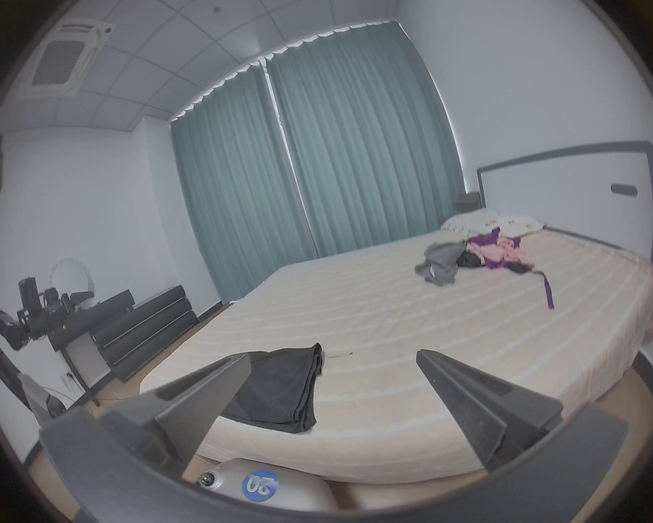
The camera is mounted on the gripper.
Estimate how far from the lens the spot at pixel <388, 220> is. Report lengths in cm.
It's 177.7 cm away.
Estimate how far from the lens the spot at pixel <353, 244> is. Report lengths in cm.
It's 191.0 cm away.
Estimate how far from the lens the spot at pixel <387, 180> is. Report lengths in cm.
It's 166.0 cm away.
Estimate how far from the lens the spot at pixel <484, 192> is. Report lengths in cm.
It's 118.5 cm away.
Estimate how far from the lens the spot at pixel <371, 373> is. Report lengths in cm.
It's 35.1 cm away.
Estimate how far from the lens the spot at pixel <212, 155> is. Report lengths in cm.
It's 188.0 cm away.
